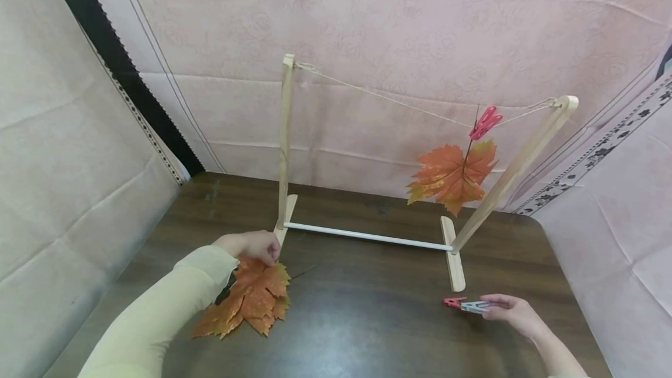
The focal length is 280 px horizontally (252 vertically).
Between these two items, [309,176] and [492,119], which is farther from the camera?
[309,176]

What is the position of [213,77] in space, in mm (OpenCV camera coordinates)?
(-229, -231, 531)

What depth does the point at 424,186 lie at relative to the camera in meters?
0.49

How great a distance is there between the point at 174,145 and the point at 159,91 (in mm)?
163

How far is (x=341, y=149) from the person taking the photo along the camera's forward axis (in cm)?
67.0

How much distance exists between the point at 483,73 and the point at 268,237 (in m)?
0.50

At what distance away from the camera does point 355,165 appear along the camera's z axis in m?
0.71

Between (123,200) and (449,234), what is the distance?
75.1cm

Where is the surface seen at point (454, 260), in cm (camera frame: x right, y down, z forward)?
(28.6, 18.9, 66.2)

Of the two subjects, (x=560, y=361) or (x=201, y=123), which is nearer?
(x=560, y=361)

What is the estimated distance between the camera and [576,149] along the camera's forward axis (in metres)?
0.56

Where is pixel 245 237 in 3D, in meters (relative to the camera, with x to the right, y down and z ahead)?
(-0.156, 0.093, 0.492)

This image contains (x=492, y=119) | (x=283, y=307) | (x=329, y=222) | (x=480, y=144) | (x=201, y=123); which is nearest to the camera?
(x=492, y=119)

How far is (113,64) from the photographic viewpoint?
0.51 m

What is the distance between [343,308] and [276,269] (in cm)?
16.3

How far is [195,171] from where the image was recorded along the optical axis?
2.643 ft

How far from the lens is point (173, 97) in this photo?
573 mm

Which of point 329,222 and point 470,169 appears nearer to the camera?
point 470,169

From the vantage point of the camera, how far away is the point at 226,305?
54.0cm

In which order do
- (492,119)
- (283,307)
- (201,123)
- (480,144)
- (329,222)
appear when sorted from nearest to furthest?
1. (492,119)
2. (480,144)
3. (283,307)
4. (201,123)
5. (329,222)

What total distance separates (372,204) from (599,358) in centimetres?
59.4

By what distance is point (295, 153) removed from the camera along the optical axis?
71.1 centimetres

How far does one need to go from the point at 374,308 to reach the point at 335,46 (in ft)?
1.82
